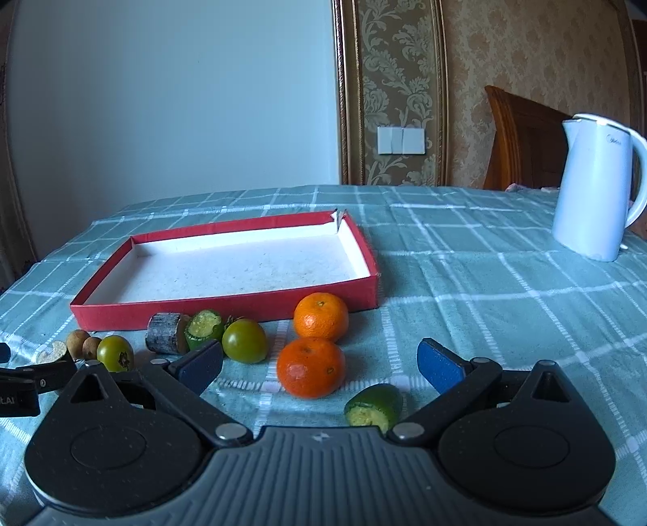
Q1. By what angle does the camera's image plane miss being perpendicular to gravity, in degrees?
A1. About 63°.

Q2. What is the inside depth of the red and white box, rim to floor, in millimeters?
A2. About 32 mm.

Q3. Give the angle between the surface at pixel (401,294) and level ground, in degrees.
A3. About 0°.

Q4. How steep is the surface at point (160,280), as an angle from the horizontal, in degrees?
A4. About 1°.

